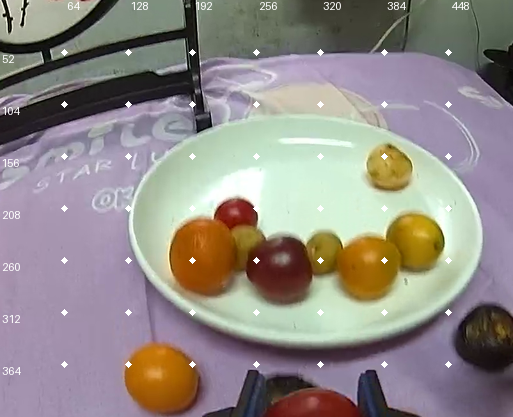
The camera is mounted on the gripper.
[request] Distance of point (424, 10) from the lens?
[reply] 1.026 meters
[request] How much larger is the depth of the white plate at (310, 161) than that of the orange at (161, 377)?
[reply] 0.181 meters
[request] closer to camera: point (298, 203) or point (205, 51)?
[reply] point (298, 203)
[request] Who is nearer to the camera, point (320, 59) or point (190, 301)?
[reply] point (190, 301)
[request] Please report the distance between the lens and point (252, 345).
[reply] 0.218 meters
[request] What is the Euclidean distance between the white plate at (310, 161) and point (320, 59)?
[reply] 0.276 meters
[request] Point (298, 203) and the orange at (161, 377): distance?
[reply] 0.182 meters
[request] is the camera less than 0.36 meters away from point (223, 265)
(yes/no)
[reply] yes
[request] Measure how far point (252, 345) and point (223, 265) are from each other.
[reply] 0.050 meters
